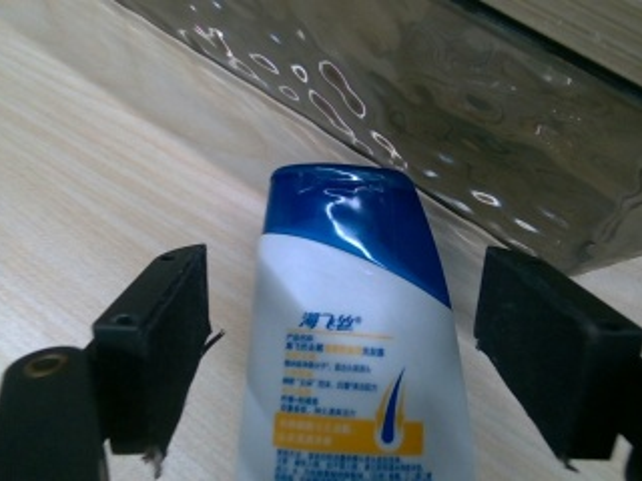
hey which is further back, the surface at column 544, row 329 or the surface at column 119, row 61
Return JSON.
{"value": "surface at column 119, row 61"}
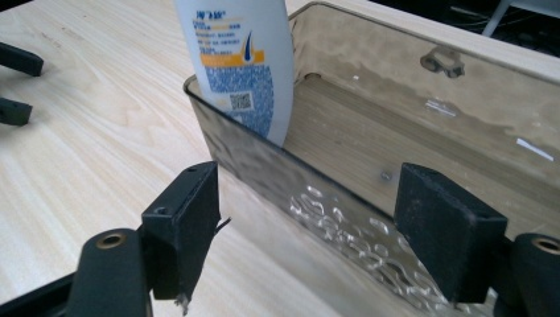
hey which is further back, the surface at column 15, row 40 or the surface at column 354, row 235
Return JSON.
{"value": "surface at column 15, row 40"}
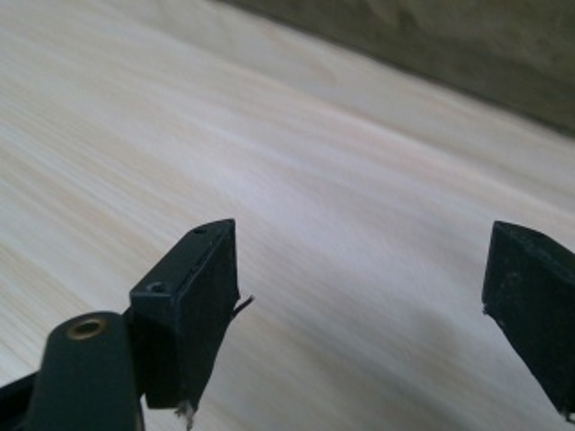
hey which is further back, the surface at column 374, row 33 or the surface at column 491, row 320
Return JSON.
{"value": "surface at column 374, row 33"}
